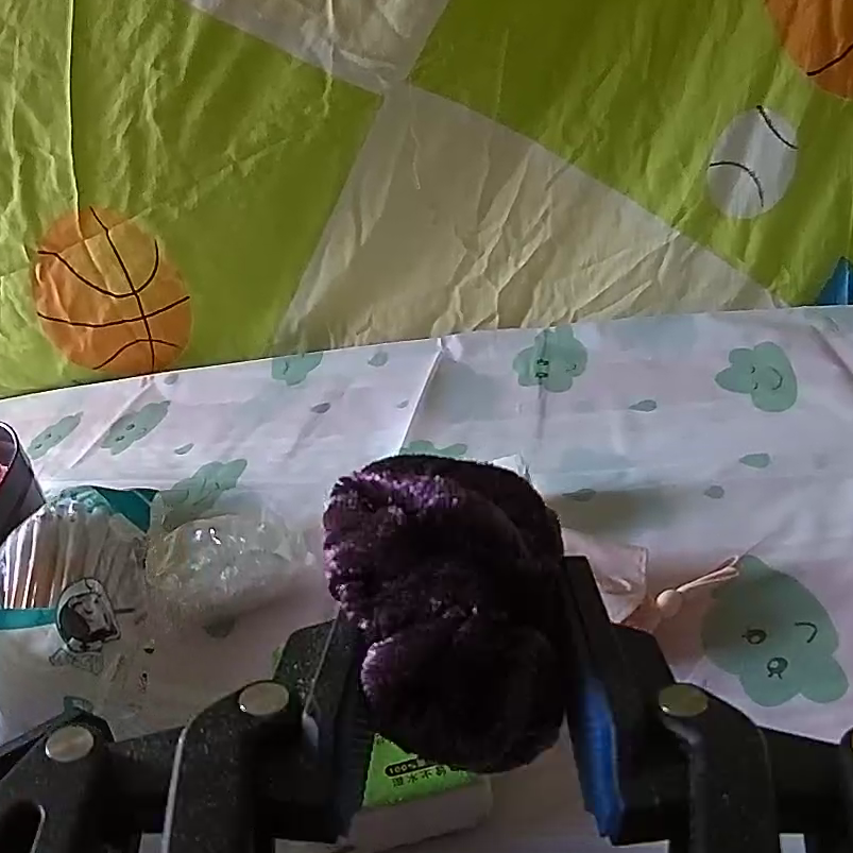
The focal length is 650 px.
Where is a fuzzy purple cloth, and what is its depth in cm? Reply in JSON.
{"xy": [444, 555], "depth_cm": 9.3}
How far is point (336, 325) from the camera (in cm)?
45.7
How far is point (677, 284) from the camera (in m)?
0.405
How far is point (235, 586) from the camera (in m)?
0.247
